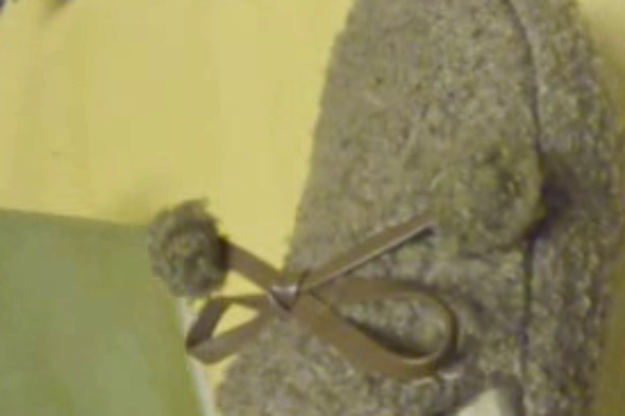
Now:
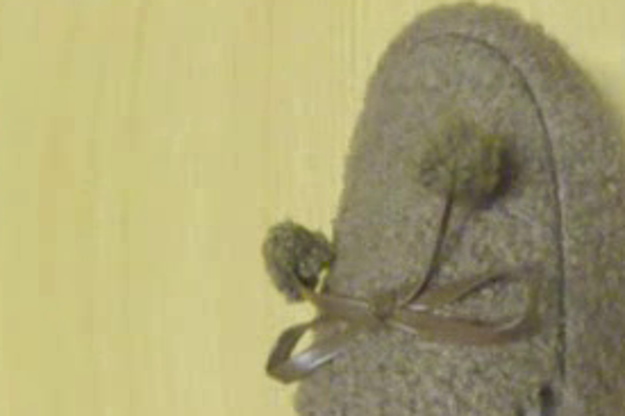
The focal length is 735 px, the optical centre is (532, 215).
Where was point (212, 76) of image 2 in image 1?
out of view
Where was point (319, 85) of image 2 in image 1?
out of view
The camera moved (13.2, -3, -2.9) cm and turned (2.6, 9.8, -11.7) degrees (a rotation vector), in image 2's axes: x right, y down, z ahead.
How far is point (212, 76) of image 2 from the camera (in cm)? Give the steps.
In image 1: out of view, so can't triangulate
Depth ≈ 28.1 cm
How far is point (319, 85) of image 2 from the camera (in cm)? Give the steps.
In image 1: out of view, so can't triangulate
Depth ≈ 26.3 cm
